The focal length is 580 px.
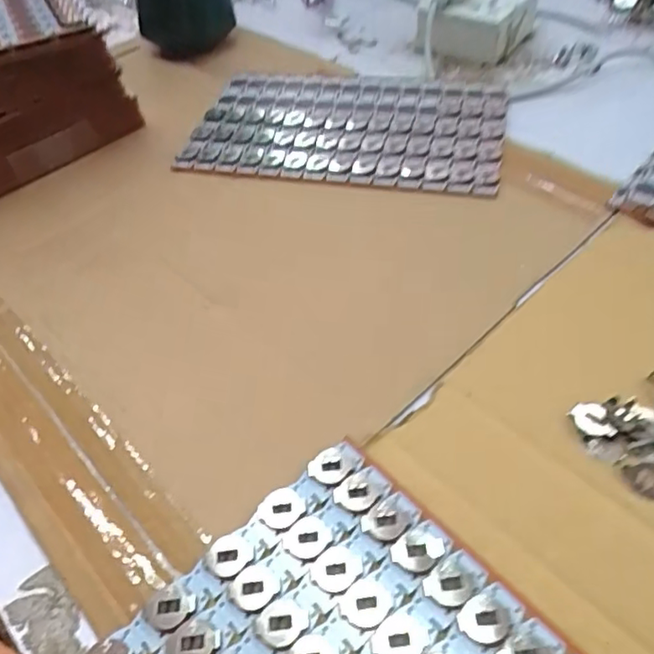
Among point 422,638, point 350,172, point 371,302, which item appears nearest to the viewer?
point 422,638

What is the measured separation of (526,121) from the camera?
1.714 feet

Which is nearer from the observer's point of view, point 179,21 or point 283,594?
point 283,594

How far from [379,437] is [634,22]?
0.542 m

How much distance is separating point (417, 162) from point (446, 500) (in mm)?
265

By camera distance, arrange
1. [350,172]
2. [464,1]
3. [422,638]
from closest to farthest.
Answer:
[422,638], [350,172], [464,1]

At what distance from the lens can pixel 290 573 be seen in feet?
0.802

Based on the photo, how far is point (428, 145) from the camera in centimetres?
44.9

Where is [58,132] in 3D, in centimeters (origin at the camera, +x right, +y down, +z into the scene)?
(-20.8, -15.1, 44.8)

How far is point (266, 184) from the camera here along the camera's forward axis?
1.448 feet

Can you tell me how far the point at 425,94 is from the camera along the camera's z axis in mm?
505

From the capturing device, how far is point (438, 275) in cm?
36.9

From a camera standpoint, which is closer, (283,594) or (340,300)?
(283,594)

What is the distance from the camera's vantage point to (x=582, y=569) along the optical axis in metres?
0.241

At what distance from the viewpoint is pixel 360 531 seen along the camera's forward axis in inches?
9.96

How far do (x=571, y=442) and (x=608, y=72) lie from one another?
399 millimetres

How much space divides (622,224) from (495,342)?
0.142m

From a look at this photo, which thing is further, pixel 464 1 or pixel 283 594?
pixel 464 1

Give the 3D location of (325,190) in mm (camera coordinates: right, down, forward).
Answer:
(-1, -102, 433)

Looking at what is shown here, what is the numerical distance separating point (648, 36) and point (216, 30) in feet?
1.451

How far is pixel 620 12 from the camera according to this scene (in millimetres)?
608

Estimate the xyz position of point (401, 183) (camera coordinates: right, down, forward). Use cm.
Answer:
(5.4, -10.5, 42.4)

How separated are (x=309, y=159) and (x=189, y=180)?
0.096 metres
